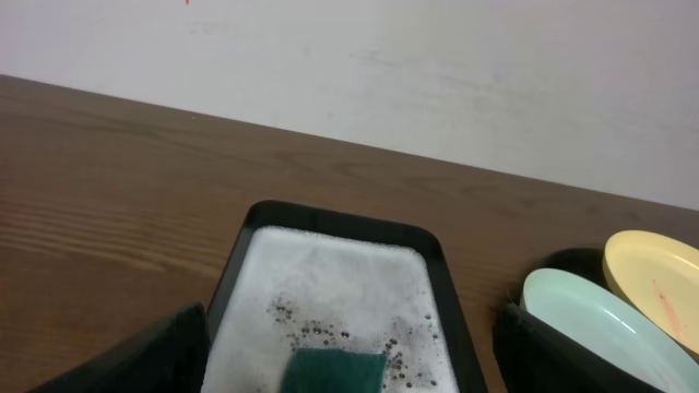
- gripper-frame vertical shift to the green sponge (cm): down 12.8
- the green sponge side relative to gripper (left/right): left
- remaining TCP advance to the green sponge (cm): 8.4
